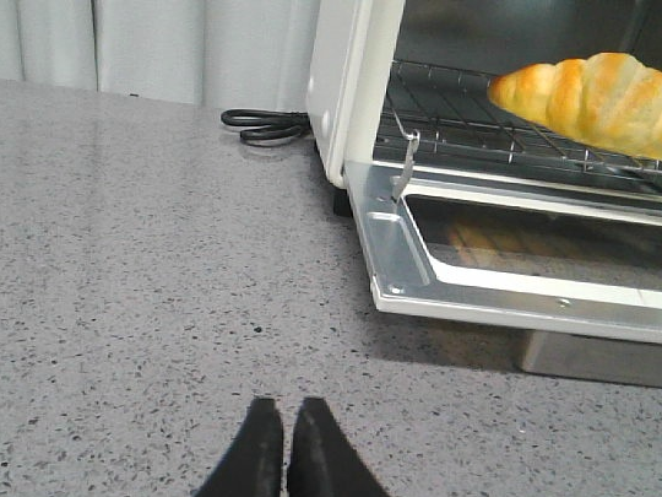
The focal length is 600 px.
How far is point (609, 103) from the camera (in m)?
0.337
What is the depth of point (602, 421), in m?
0.250
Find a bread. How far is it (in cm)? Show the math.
Position in the image: (597, 104)
Endpoints: (581, 144), (602, 53)
Size in pixels = √((602 - 581)² + (144 - 53)²) = 93 px
Physical size ≈ 5.3 cm
Depth = focal length · physical size / size in pixels = 600 · 5.3 / 93 = 34.2 cm
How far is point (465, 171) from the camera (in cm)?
39.7
